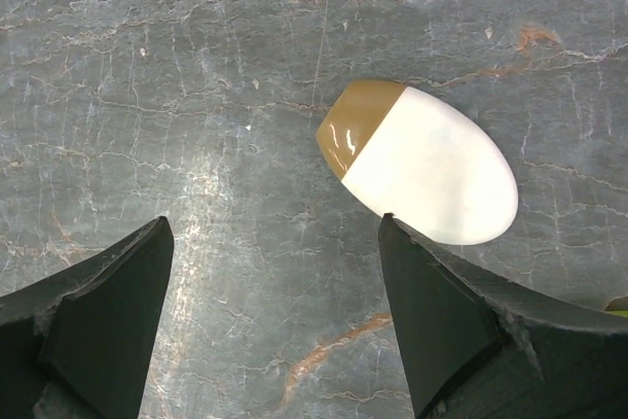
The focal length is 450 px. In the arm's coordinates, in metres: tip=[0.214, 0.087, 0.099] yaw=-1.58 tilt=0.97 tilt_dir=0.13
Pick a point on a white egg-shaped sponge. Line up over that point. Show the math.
White egg-shaped sponge: at (421, 166)
Where the gripper would land: (311, 219)
Error right in the image ≈ 0.055 m
Error up in the image ≈ 0.026 m
Image right, in the arm's axes = (cos(yaw), sin(yaw)) = (cos(-1.58), sin(-1.58)) = (-0.009, -1.000)
Image up, in the arm's axes = (-sin(yaw), cos(yaw)) = (1.000, -0.009)
Move = error right * image right + error up * image up = 0.055 * (-0.009, -1.000) + 0.026 * (1.000, -0.009) = (0.026, -0.055) m
New position = tip + move = (0.214, 0.087) + (0.026, -0.055) = (0.240, 0.032) m
Length of the move = sqrt(0.026^2 + (-0.055)^2) = 0.061 m
Lined up already (within 0.02 m)? 0.061 >= 0.02, so no
